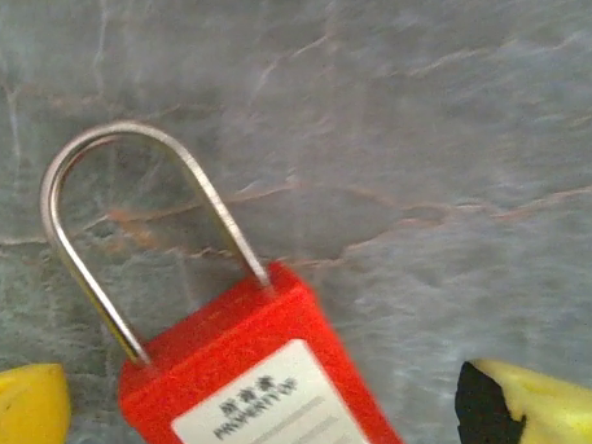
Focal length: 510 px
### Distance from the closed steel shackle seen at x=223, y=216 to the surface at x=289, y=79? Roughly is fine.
That's roughly 0.03 m.

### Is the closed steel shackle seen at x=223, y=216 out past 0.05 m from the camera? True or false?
true

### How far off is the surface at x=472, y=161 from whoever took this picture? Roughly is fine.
Somewhere near 0.12 m.

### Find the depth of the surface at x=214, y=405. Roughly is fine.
0.09 m.

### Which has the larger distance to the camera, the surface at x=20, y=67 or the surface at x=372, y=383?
It would be the surface at x=372, y=383.

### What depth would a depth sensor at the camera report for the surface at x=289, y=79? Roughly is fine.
I'd estimate 0.10 m.

